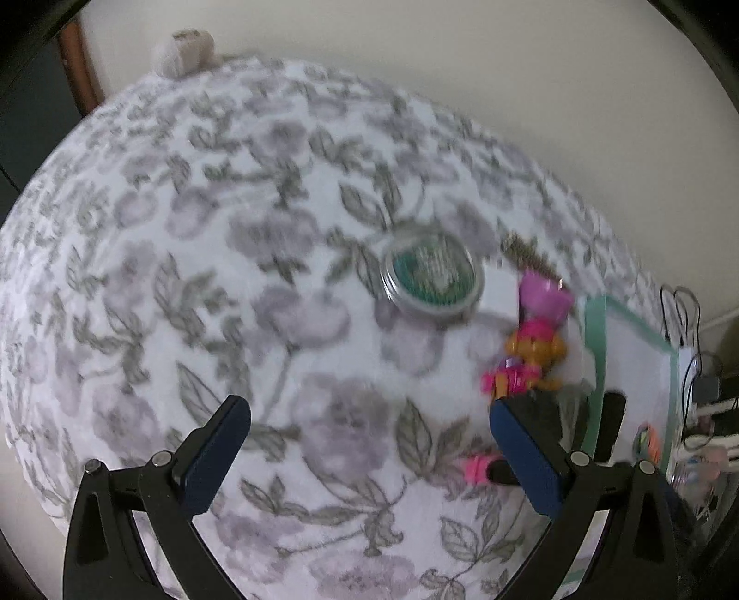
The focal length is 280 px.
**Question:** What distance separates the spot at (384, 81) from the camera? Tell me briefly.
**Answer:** It's roughly 12.1 in from the lens.

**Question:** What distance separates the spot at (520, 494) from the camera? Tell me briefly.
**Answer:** It's roughly 6.8 in from the lens.

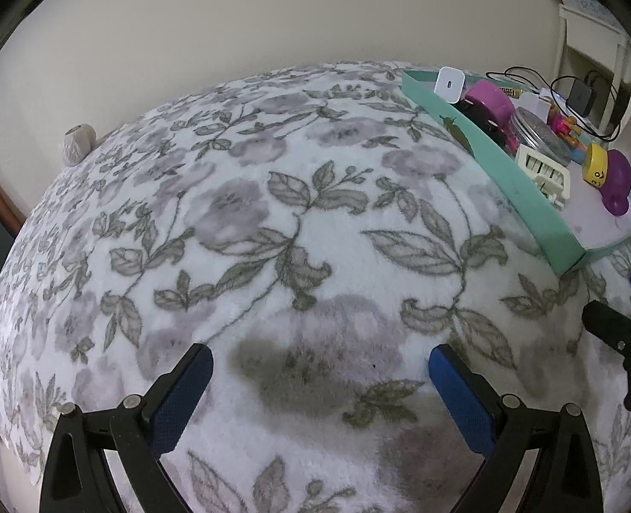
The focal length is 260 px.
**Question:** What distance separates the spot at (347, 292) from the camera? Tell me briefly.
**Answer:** It's roughly 5.2 in from the lens.

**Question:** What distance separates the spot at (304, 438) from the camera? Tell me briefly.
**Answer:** It's roughly 3.7 in from the lens.

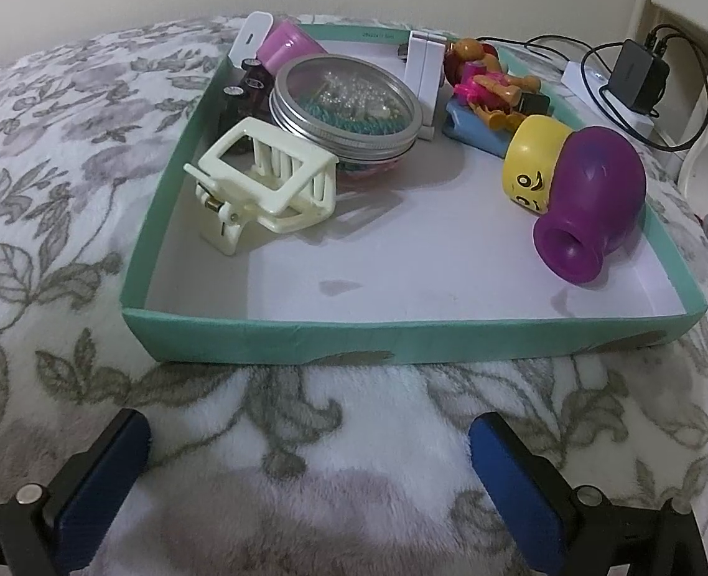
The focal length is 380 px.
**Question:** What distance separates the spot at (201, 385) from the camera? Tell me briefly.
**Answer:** It's roughly 4.4 in from the lens.

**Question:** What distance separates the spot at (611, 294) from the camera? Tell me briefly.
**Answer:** It's roughly 6.0 in from the lens.

